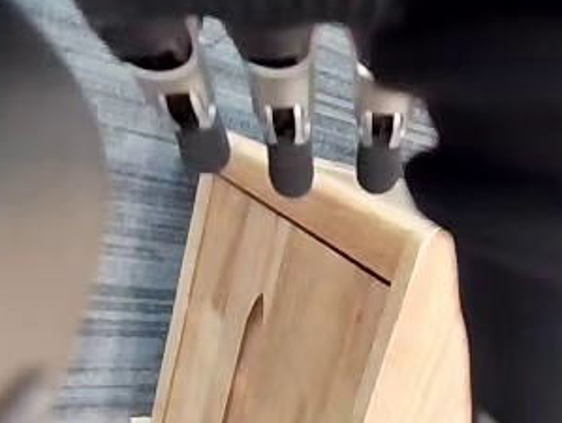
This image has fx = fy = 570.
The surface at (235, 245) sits 48.4 cm from the camera.
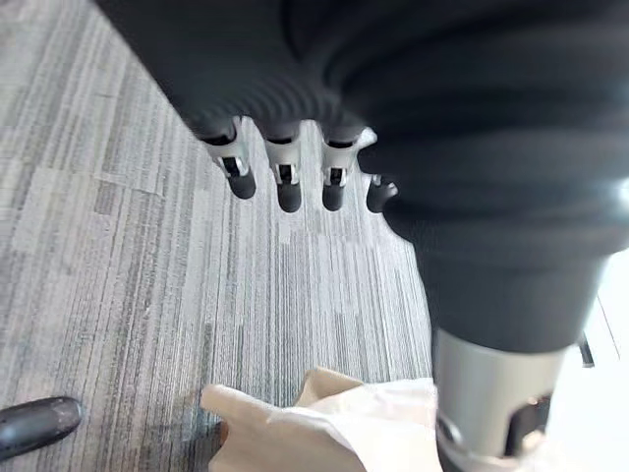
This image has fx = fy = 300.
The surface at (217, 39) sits 6.4 cm from the camera.
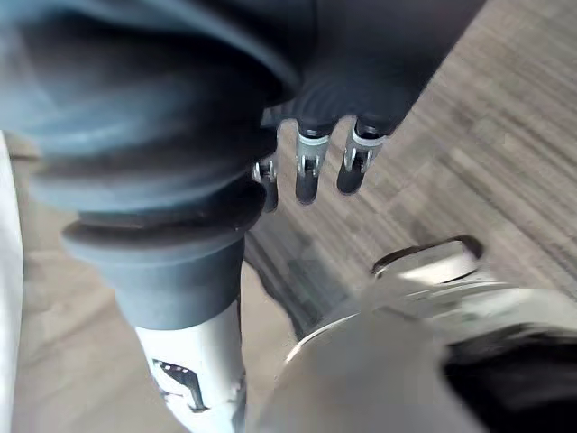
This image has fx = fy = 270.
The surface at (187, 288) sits 6.6 cm from the camera.
